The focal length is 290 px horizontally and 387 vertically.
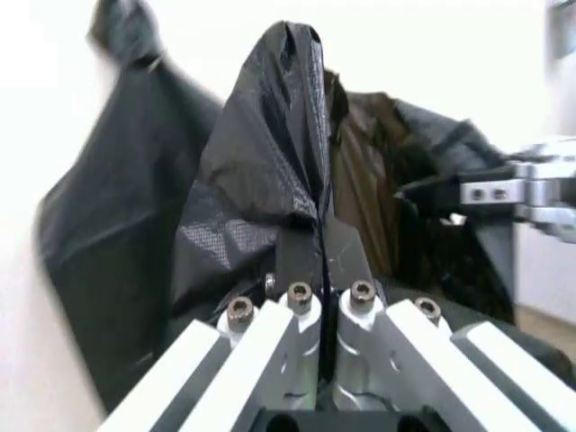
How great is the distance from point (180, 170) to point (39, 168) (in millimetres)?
137

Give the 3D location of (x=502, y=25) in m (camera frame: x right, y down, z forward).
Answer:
(0.623, -0.421, 0.835)

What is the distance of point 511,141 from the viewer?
98.5cm

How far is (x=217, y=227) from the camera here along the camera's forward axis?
124 mm

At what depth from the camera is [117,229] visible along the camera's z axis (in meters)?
0.309

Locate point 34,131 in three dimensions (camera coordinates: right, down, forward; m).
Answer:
(-0.253, -0.066, 0.287)

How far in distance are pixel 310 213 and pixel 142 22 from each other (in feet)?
0.983

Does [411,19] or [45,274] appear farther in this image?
[411,19]

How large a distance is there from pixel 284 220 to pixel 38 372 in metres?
0.362

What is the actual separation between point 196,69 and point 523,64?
1094 mm

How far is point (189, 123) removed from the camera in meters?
0.339

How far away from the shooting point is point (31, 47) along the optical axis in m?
0.277

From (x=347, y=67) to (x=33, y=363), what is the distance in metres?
0.543

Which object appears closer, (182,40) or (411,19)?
(182,40)

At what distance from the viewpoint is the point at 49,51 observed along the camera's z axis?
285mm

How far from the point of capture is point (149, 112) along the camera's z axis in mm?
315

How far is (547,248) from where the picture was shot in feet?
2.670

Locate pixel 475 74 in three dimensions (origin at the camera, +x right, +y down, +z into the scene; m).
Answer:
(0.514, -0.297, 0.788)

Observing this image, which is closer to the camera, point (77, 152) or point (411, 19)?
point (77, 152)

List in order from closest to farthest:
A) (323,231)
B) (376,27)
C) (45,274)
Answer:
(323,231) < (45,274) < (376,27)

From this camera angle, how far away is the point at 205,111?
1.146 feet

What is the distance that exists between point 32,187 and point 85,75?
0.102 metres

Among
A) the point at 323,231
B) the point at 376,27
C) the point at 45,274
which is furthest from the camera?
the point at 376,27
